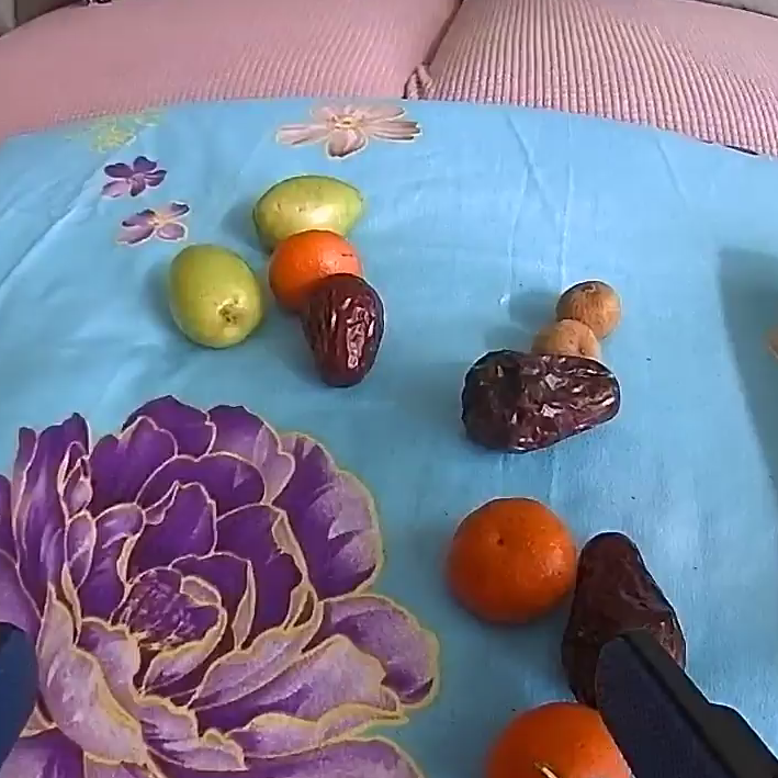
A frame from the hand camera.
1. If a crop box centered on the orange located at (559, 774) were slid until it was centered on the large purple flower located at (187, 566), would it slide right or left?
Left.
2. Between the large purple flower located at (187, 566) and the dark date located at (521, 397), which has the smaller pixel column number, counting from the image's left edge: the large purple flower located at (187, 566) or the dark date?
The large purple flower.
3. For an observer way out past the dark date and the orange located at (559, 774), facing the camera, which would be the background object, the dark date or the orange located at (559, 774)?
The orange.
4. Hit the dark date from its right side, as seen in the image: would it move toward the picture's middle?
Yes.
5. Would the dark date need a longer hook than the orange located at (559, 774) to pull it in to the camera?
Yes.
